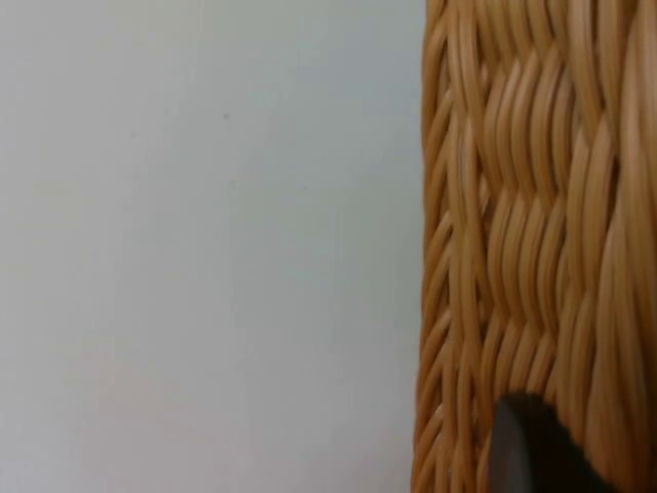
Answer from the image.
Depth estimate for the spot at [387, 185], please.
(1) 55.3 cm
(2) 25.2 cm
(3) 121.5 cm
2

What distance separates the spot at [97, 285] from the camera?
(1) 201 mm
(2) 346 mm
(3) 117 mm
1

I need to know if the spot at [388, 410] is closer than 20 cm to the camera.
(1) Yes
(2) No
2

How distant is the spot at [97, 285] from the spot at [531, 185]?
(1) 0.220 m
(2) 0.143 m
2

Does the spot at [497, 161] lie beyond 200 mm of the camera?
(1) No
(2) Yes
1

